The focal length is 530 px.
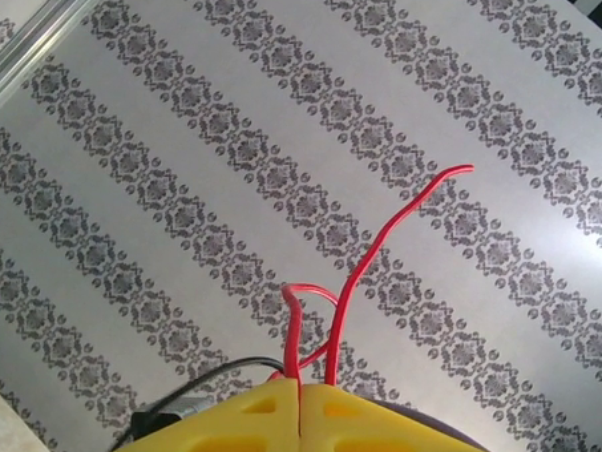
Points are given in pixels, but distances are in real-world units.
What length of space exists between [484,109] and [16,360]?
0.771 metres

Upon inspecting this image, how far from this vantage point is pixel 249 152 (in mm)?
760

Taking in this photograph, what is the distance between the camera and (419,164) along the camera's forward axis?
73.6 cm

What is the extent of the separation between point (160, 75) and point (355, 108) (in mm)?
296

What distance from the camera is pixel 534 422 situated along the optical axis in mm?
709

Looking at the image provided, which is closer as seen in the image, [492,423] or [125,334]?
[492,423]

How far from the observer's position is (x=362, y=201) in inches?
29.20

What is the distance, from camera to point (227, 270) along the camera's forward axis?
754 millimetres

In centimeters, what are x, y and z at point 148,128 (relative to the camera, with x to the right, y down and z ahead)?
(-22.8, -14.6, 77.5)

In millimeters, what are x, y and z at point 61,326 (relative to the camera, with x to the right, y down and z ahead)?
(-354, 149, 770)

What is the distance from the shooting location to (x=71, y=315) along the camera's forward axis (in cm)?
77.0

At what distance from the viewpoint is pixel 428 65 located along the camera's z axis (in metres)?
0.739

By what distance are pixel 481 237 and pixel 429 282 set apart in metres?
0.095

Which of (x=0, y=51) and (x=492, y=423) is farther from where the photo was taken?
(x=0, y=51)

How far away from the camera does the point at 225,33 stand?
771 millimetres

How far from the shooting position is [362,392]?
0.730 meters

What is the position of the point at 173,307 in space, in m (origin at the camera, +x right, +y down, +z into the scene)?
(-0.185, 0.118, 0.758)

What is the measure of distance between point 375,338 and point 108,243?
412mm

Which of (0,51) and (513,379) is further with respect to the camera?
(0,51)

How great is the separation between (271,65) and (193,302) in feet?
1.190

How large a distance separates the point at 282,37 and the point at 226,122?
5.88 inches
